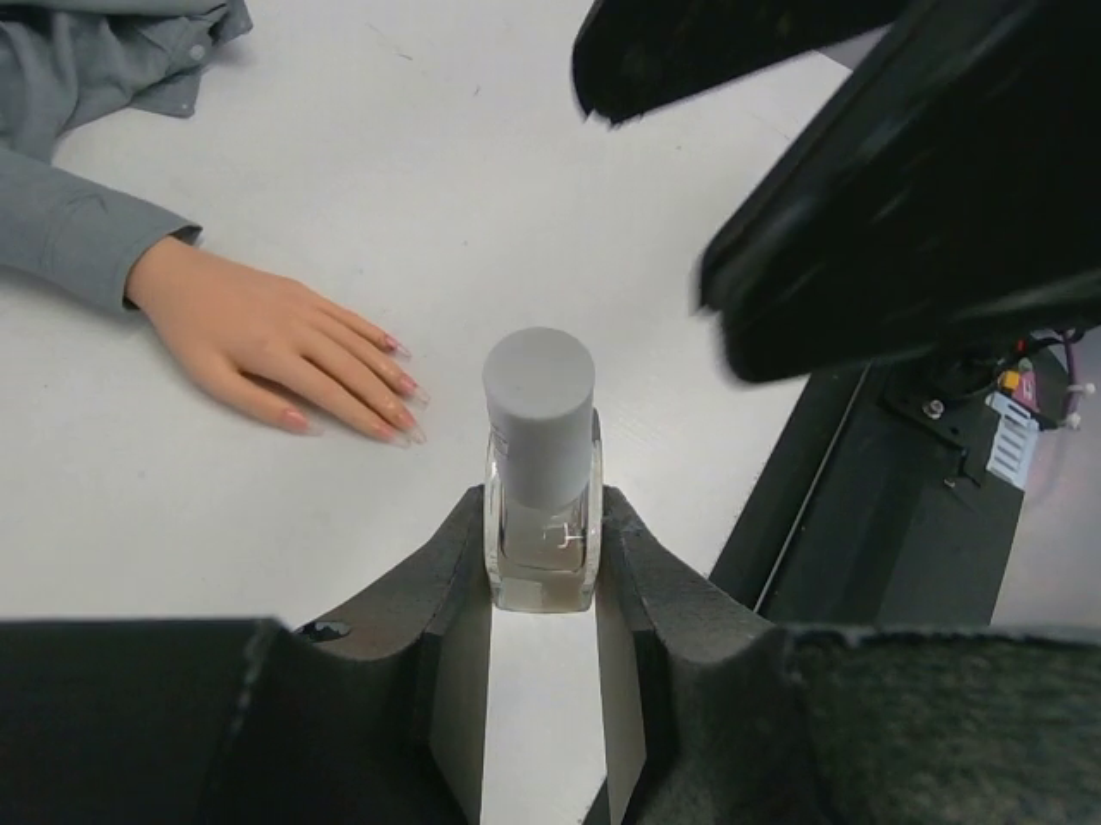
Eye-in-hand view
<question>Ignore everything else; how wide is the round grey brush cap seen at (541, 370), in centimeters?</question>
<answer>approximately 1.4 cm</answer>
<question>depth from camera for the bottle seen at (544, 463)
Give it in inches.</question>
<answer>approximately 3.8 in</answer>
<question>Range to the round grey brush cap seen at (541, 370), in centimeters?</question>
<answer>approximately 9.2 cm</answer>
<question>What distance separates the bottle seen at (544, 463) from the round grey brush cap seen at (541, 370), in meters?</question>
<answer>approximately 0.014 m</answer>
